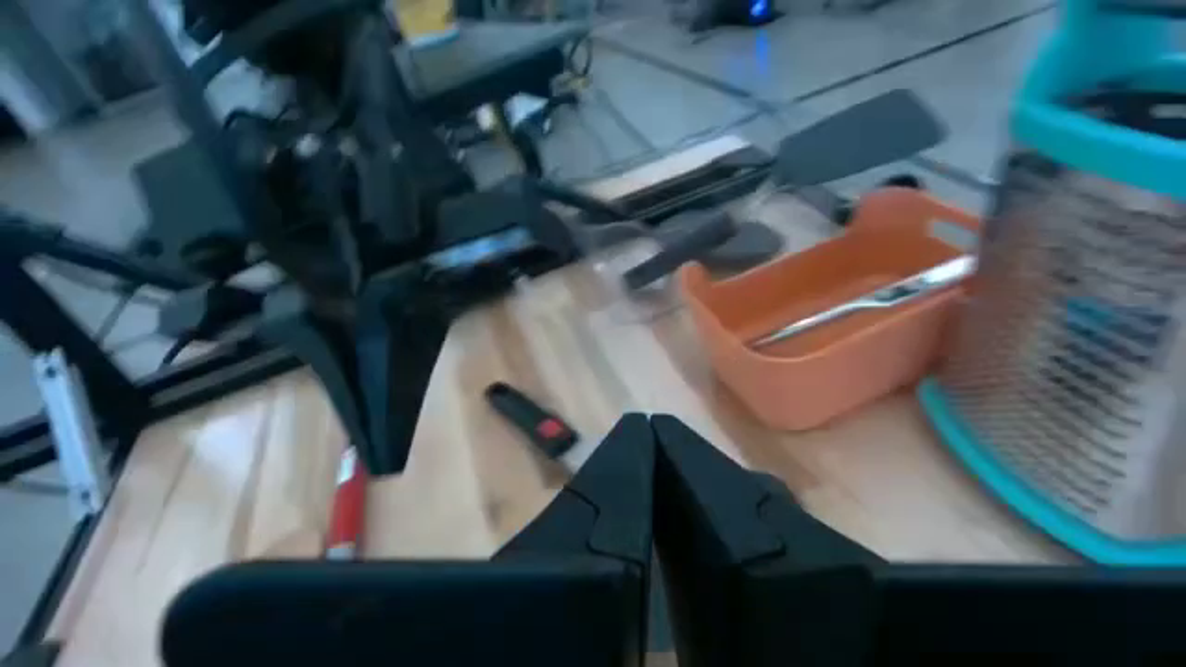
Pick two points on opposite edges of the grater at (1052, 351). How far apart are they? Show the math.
Actual size ≈ 23.1 cm
Edge pixels: (1052, 39), (1052, 536)
Size in pixels = 536 - 39 = 497 px
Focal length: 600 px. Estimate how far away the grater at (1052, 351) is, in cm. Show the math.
Distance = focal length × actual size / size in pixels = 600 × 23.1 / 497 = 27.9 cm
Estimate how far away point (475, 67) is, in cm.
94.6
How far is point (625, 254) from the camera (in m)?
0.54
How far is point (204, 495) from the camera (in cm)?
50.0
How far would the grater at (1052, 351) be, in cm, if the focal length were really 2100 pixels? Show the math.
Distance = focal length × actual size / size in pixels = 2100 × 23.1 / 497 = 97.6 cm
